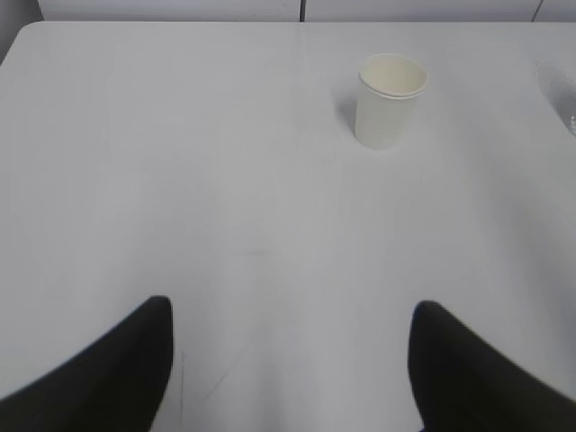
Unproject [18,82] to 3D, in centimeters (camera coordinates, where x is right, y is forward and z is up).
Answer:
(-33.5, 55.5, 14.8)

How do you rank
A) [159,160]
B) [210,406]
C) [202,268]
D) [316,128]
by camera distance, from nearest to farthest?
[210,406], [202,268], [159,160], [316,128]

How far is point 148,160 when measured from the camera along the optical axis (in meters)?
0.480

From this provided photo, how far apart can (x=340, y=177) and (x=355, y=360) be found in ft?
0.643

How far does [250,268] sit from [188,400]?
0.390 ft

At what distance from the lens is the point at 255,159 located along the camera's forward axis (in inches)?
19.24

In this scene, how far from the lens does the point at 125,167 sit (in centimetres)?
47.2

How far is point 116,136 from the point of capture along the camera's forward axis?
50.2 centimetres

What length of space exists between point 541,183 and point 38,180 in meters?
0.528

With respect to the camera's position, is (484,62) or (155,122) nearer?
(155,122)

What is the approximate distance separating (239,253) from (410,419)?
0.635 ft

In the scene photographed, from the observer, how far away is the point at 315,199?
45.6cm

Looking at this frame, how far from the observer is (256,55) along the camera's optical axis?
2.025 ft

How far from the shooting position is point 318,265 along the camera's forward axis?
406 mm

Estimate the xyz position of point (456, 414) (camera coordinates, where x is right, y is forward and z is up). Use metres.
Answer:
(0.034, 0.090, -0.043)

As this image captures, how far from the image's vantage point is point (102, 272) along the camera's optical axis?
392mm

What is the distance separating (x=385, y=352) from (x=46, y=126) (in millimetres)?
435

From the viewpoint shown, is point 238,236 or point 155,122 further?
point 155,122

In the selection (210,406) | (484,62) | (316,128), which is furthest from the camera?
(484,62)

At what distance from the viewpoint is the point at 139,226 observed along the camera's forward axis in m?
0.425

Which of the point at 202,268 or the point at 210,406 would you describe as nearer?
the point at 210,406

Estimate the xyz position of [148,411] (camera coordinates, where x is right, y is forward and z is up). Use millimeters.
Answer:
(-31, 98, -46)

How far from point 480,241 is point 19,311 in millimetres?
413
